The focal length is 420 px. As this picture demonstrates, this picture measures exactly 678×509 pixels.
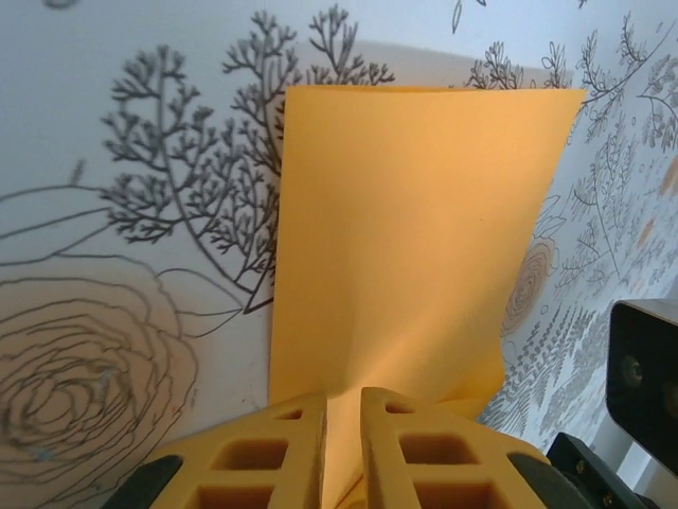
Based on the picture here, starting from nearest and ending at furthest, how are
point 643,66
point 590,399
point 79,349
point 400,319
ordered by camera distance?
point 79,349, point 400,319, point 643,66, point 590,399

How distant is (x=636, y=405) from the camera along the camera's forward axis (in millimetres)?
130

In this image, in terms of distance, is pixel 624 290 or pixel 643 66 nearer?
pixel 643 66

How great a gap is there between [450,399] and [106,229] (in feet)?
0.418

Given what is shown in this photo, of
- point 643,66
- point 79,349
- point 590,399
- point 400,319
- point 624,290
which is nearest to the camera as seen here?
point 79,349

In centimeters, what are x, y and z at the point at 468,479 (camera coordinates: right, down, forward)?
(1.9, 3.2, 5.8)

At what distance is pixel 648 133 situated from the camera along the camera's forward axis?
18.6 cm

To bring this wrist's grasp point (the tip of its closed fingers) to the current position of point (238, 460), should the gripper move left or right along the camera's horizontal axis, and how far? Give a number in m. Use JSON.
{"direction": "left", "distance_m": 0.019}

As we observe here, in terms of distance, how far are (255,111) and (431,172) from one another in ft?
0.135

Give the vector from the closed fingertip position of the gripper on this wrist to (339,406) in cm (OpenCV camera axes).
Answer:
(-0.1, 0.1, 0.4)

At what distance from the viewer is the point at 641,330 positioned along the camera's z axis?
123 millimetres

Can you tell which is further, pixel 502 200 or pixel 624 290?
pixel 624 290

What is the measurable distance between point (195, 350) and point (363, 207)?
3.7cm

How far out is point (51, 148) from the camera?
4.3 cm

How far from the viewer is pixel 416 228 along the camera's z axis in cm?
8.9

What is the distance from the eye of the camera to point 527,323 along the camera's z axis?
6.82 inches

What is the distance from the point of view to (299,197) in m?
0.067

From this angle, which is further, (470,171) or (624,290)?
(624,290)

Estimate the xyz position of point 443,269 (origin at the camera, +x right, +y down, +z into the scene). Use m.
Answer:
(0.027, 0.004, 0.104)

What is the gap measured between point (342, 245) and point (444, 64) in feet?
0.130

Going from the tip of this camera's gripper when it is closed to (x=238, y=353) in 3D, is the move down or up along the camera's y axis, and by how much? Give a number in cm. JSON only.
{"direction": "up", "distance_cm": 1.8}

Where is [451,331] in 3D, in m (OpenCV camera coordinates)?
(0.034, 0.022, 0.122)

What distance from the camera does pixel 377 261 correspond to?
85 millimetres

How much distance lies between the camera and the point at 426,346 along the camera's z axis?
115 mm

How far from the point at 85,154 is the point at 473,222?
3.34 inches

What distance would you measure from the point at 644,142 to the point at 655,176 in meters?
0.053

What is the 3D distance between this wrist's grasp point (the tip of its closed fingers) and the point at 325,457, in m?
0.017
